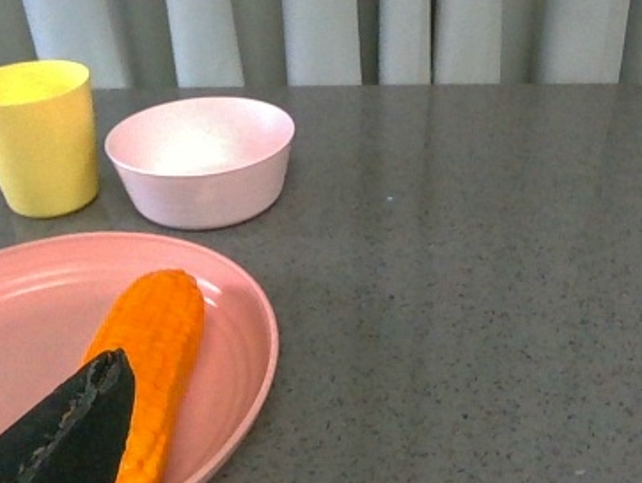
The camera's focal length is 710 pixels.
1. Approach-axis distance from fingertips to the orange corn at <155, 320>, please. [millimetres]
The orange corn at <155, 320>: 162 millimetres.
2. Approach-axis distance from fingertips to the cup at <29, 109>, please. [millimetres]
The cup at <29, 109>: 301 millimetres.
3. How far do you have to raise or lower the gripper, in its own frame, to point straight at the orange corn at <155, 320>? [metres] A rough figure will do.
It's 0.12 metres down.
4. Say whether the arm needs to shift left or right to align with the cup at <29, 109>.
Left!
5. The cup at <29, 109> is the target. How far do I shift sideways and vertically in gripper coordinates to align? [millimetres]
Shift 187 millimetres left and 85 millimetres down.
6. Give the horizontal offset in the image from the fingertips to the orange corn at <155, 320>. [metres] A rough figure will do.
0.09 metres left, more or less.
